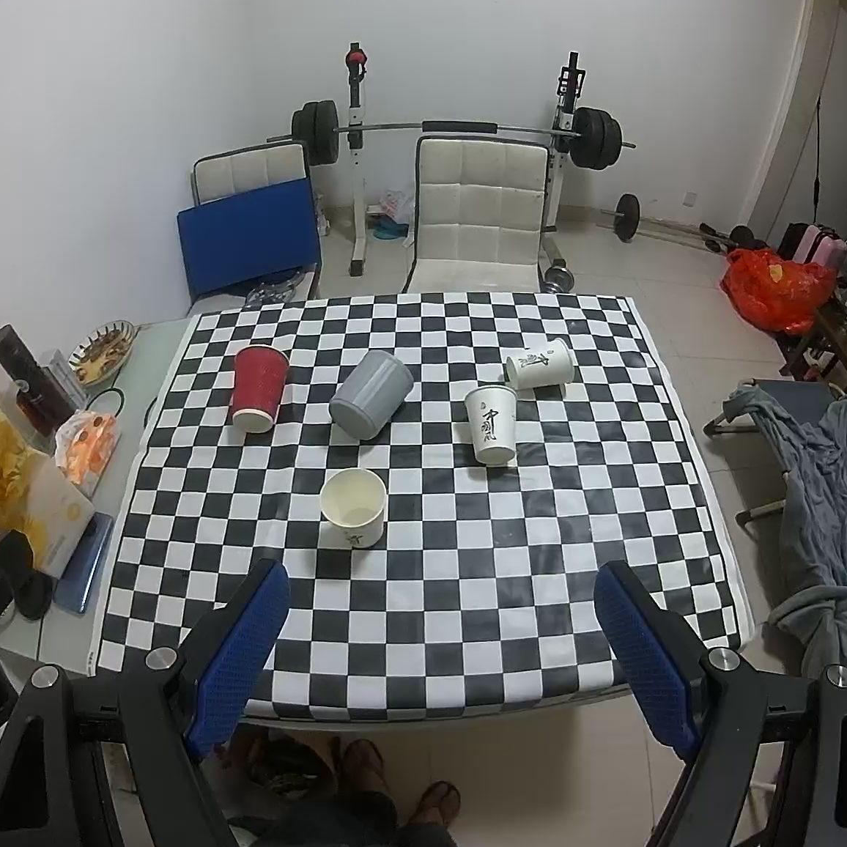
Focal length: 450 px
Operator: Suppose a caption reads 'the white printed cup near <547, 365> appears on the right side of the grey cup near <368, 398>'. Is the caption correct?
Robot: yes
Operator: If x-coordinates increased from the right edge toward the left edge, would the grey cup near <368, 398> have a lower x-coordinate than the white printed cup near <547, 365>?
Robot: no
